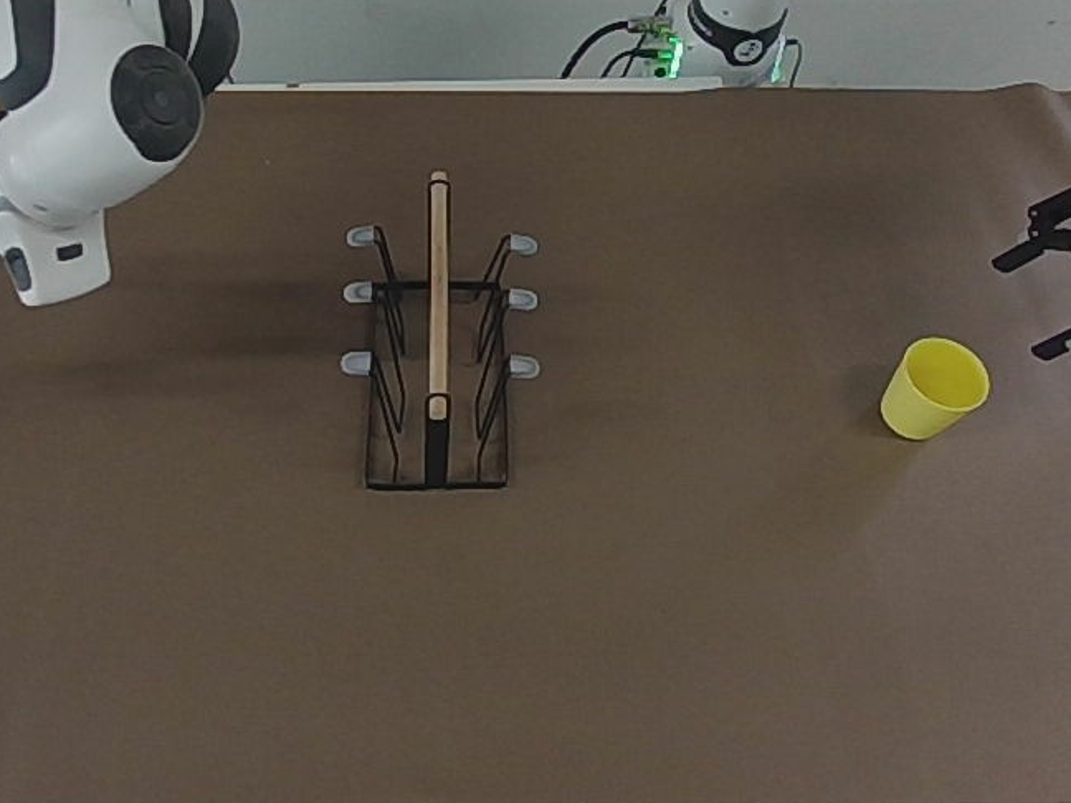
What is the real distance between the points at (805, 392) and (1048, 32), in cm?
148.9
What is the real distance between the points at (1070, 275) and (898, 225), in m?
0.186
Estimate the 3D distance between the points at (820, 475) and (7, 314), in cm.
82.2
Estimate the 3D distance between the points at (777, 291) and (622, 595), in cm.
38.1
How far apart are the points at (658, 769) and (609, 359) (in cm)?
38.0
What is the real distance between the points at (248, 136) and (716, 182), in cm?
55.0
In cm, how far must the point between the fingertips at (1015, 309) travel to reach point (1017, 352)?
19.6
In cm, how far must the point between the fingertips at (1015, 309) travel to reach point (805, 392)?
20.3
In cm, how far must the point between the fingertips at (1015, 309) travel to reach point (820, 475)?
22.3
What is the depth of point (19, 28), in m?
0.621
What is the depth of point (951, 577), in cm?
89.9
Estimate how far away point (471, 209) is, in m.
1.139
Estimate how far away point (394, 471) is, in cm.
94.6
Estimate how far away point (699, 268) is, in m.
1.100
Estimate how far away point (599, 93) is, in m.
1.250
